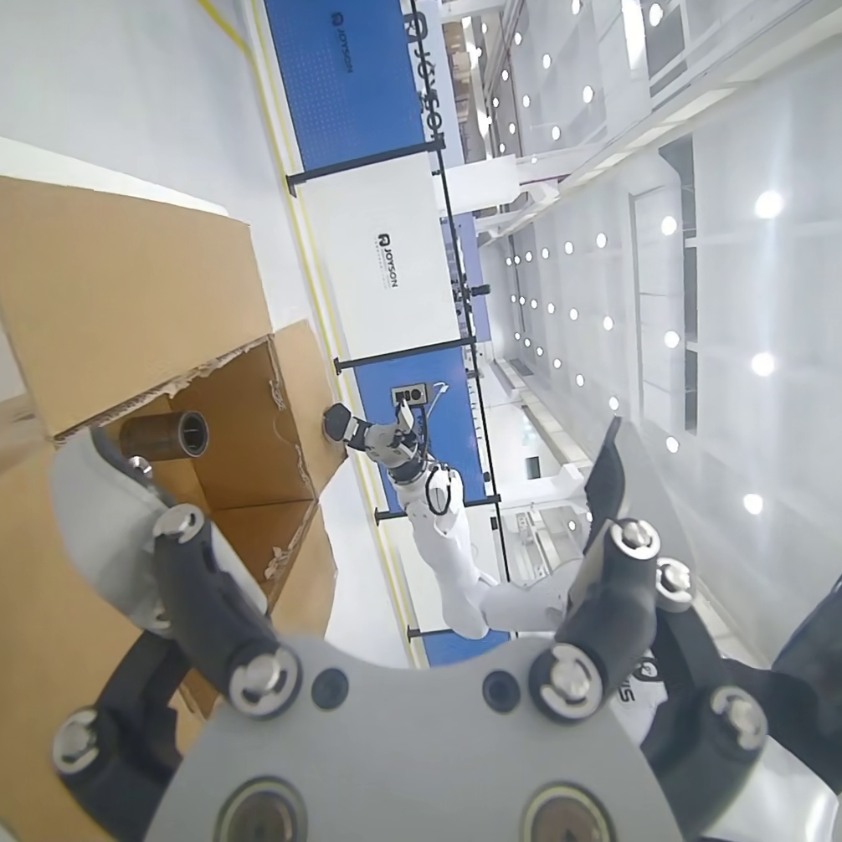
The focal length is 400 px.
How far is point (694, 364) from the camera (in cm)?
478.0
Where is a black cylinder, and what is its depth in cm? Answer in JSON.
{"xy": [171, 435], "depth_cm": 40.4}
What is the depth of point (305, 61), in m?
2.617
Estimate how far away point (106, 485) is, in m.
0.080
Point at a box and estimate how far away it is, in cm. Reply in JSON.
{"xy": [130, 306], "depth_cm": 22.9}
